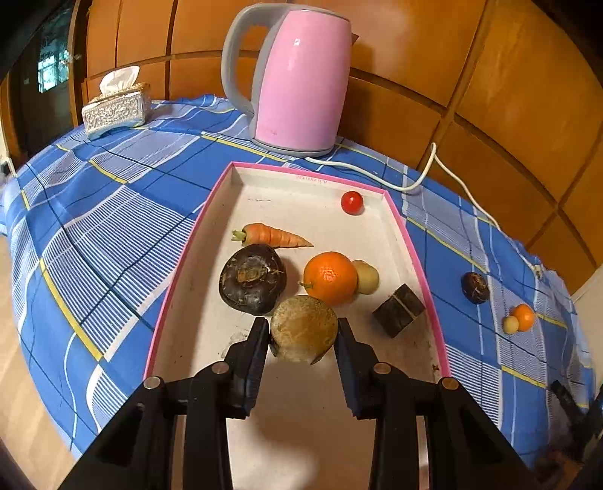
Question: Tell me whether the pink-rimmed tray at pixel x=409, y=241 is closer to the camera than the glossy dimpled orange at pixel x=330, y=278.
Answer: no

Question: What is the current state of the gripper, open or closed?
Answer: The gripper is open.

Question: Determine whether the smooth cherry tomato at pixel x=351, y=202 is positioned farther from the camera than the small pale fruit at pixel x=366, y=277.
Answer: yes

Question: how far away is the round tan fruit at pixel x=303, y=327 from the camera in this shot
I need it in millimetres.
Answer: 99

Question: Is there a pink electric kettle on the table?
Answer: Yes, a pink electric kettle stands on the table.

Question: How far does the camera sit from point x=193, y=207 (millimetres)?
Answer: 222

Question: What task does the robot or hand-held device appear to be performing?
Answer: It appears to be picking up or sorting fruit, vegetables and similar items in a tray.

